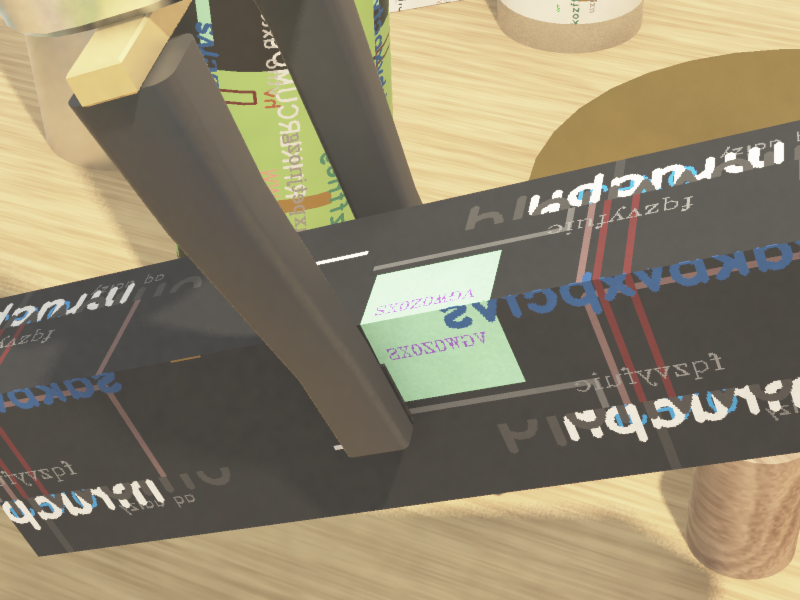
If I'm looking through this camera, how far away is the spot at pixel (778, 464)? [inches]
15.5
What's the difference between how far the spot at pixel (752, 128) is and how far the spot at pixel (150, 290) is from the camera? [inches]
11.3
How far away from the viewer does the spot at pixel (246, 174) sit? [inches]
9.2
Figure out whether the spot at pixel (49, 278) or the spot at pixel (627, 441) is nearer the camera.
spot at pixel (627, 441)
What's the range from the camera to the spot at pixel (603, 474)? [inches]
11.2
